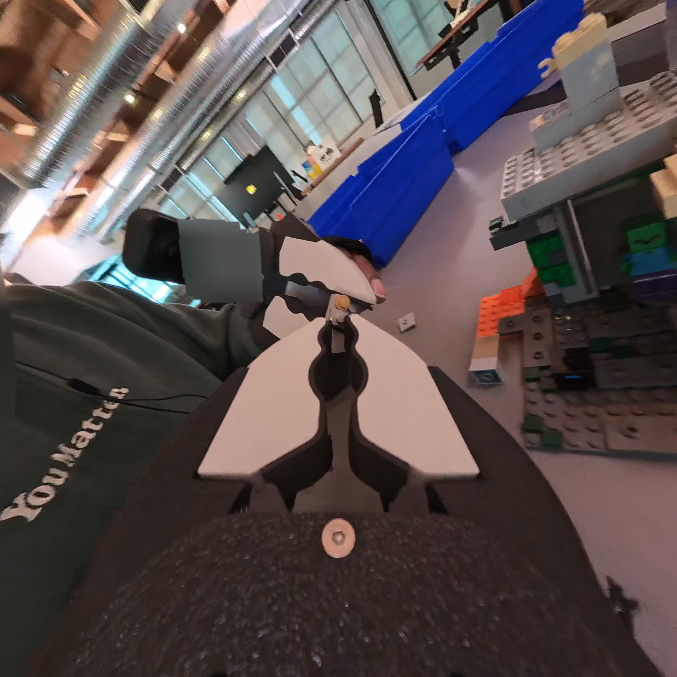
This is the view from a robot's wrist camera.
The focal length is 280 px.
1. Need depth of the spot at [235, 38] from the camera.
419.6 cm
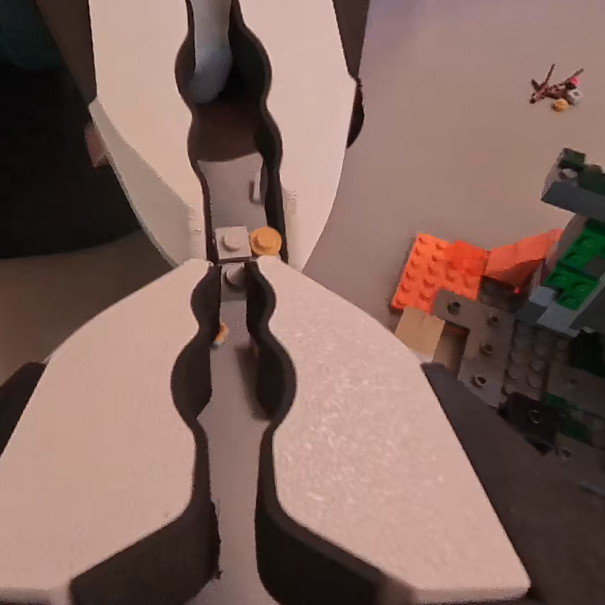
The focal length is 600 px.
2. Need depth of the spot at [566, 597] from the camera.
6.6 cm
